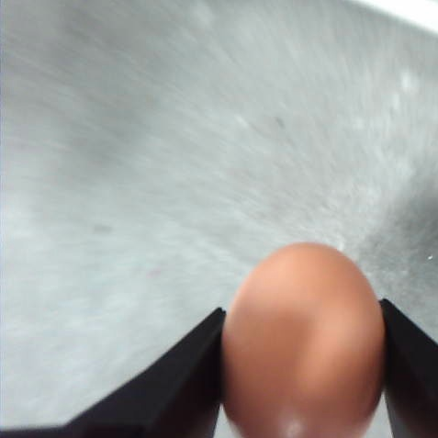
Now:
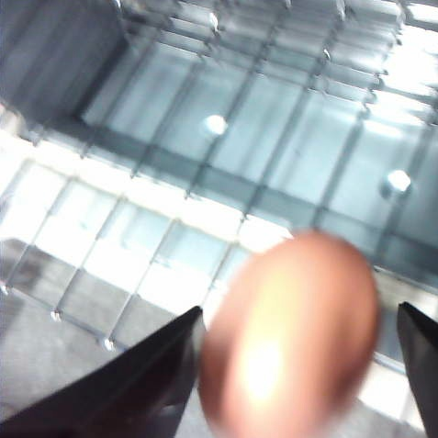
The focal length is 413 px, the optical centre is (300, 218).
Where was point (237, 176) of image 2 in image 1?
out of view
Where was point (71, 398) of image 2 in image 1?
on the gripper
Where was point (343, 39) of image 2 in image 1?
out of view
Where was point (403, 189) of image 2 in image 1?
out of view
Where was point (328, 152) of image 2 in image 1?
out of view
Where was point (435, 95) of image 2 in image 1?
out of view
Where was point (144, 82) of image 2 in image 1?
out of view
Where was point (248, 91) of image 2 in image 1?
out of view
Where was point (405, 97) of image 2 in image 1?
out of view
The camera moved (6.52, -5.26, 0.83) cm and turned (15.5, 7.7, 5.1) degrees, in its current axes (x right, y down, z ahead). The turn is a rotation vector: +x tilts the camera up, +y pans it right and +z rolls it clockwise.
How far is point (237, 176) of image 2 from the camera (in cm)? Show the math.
Match in image 1: out of view, so can't triangulate
Estimated depth ≈ 22.9 cm
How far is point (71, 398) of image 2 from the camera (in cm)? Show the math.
Match in image 1: it moves with the camera, so can't triangulate
Estimated depth ≈ 7.5 cm
